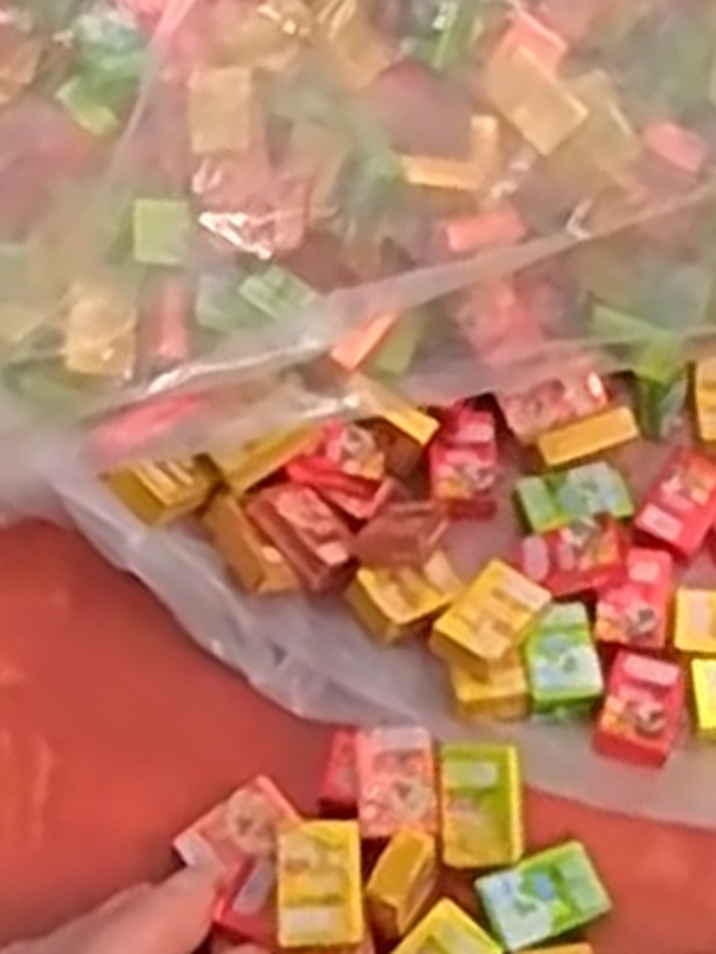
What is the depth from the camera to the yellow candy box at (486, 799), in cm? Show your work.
Opposite edges: (478, 742), (483, 873)
Actual size parallel to the image plane ≈ 2.8 cm
Apparent size = sqrt((483 - 478)^2 + (873 - 742)^2) = 131 px
Focal length ≈ 1710 px
Depth = focal length * actual size / apparent size = 1710 * 2.8 / 131 = 36.5 cm
